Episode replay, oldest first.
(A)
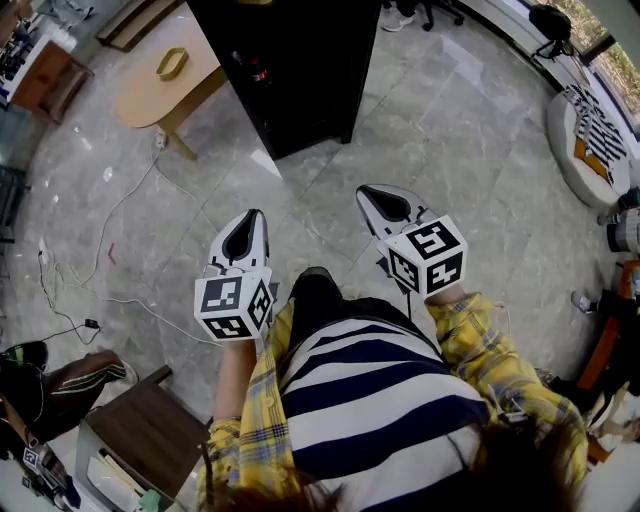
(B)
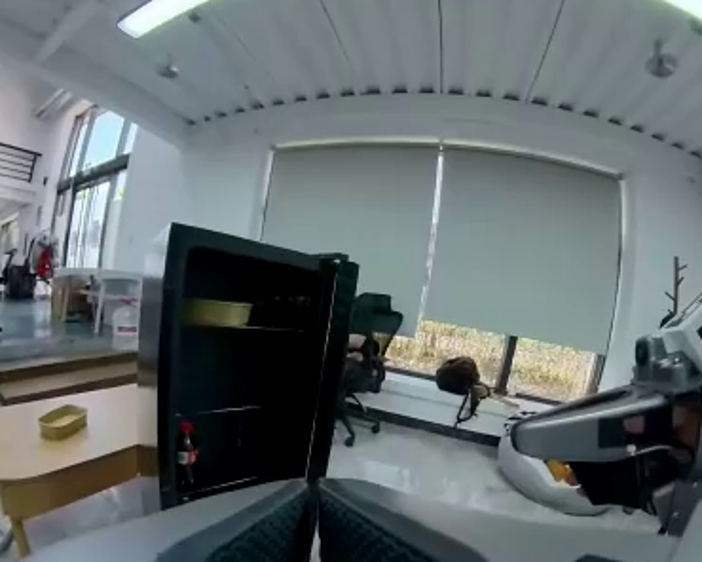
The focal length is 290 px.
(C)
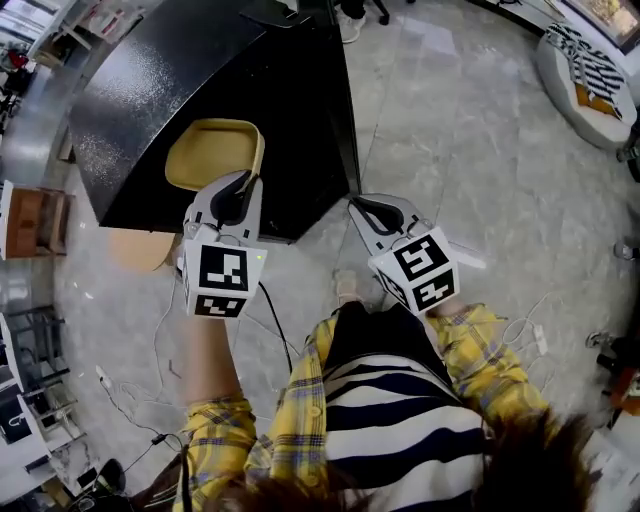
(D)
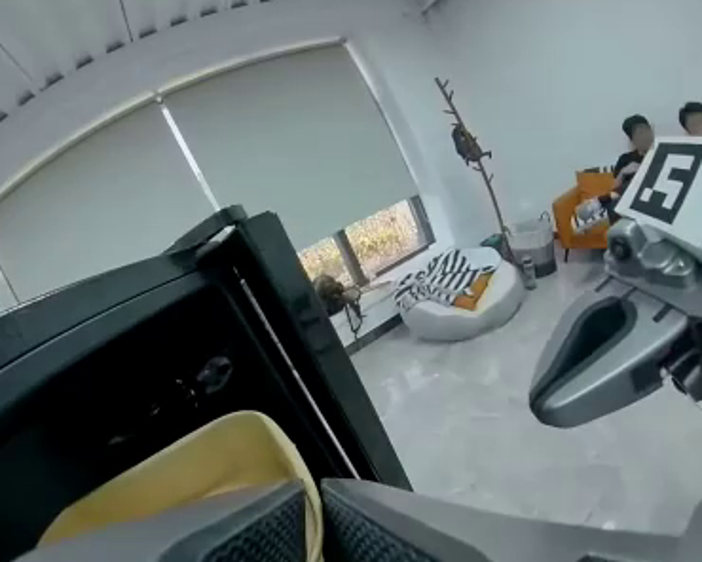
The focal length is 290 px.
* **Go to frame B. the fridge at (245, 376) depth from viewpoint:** 0.6 metres
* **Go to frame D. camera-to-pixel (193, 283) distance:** 0.2 metres
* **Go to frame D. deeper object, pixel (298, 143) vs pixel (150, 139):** pixel (298, 143)
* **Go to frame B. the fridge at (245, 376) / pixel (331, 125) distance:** 2.7 metres
